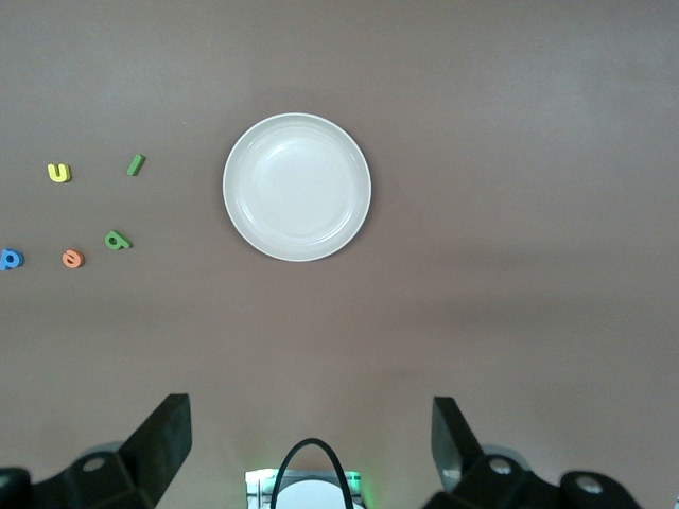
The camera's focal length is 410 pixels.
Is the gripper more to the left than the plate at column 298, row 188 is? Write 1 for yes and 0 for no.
0
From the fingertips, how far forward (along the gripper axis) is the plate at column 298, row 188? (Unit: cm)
About 42.4 cm.
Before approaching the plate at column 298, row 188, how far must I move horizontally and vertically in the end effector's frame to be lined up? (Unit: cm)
Left 4.6 cm and up 10.6 cm.
